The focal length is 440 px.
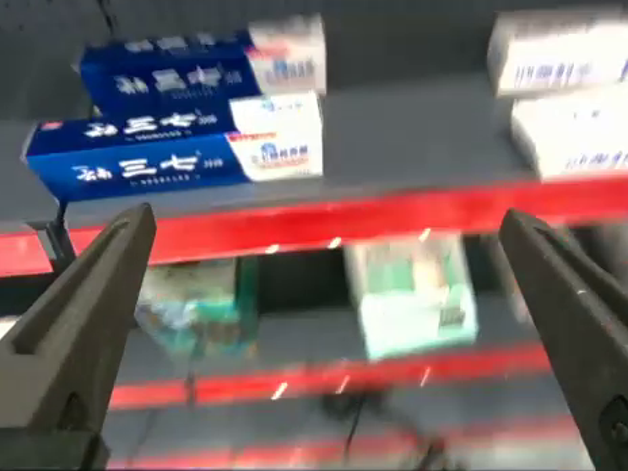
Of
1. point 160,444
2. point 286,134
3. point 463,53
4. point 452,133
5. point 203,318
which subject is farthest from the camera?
point 160,444

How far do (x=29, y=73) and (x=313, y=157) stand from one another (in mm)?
353

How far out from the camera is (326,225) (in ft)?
1.221

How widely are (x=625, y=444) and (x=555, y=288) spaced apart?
0.112ft

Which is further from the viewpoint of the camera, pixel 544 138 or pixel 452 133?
pixel 452 133

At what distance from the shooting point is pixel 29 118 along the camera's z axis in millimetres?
432

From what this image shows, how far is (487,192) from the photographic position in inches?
14.57

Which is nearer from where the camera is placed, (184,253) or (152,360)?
(184,253)

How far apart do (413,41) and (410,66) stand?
0.049m

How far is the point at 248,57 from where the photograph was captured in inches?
15.93

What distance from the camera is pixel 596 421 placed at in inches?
3.54

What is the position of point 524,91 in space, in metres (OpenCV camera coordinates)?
(0.202, -0.138, 0.435)

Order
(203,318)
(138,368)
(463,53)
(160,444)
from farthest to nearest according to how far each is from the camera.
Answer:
(160,444) > (138,368) > (203,318) > (463,53)

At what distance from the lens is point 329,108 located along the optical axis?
1.417 ft

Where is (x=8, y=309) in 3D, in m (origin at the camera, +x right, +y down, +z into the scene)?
(-0.521, 0.126, 0.731)

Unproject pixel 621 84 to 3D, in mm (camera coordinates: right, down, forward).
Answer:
(285, -140, 422)

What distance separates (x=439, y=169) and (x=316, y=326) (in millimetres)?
421

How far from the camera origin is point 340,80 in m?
0.458

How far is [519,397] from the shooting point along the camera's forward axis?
1000mm

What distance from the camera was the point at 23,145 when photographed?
0.410m

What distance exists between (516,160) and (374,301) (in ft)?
1.167

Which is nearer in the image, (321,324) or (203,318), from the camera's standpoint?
(203,318)

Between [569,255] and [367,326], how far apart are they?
591mm
